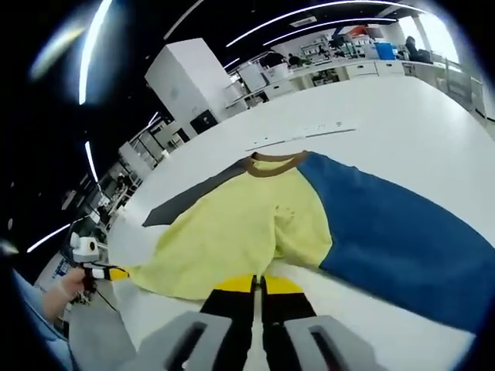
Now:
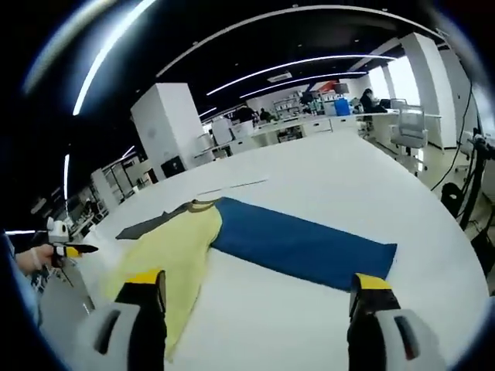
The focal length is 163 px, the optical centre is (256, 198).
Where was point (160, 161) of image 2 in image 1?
[189, 118]
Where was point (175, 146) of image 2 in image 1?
[203, 100]
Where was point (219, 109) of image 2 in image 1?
[243, 59]
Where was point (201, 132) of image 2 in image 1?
[229, 82]
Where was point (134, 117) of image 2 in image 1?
[150, 84]
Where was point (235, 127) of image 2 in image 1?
[267, 71]
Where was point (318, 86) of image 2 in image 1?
[346, 30]
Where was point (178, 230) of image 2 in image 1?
[232, 221]
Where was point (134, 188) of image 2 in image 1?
[164, 152]
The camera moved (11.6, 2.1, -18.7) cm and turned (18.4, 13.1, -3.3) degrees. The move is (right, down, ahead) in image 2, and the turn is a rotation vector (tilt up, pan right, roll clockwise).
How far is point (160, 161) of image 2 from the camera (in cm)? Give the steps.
Same point in image 1: (189, 118)
Lens distortion: too large to triangulate
Estimated depth ≈ 272.8 cm
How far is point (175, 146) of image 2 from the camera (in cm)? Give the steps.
Same point in image 1: (203, 100)
Lens distortion: too large to triangulate
Estimated depth ≈ 251.9 cm
